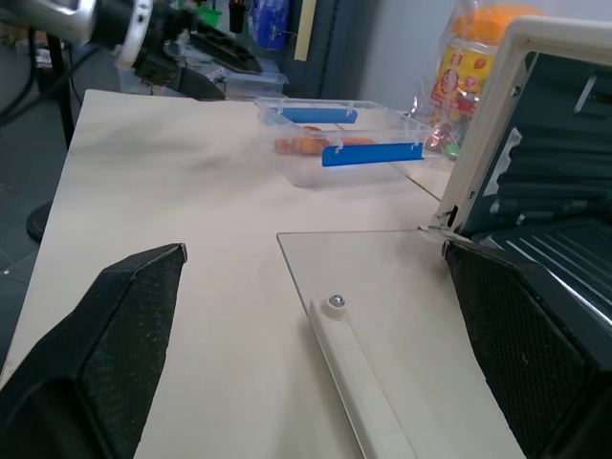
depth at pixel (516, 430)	0.070m
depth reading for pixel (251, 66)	0.381m
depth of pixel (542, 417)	0.063m
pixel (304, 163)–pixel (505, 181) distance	0.193m
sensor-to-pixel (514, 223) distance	0.321m
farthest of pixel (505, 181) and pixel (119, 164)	pixel (119, 164)
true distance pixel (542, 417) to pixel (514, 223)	0.296m
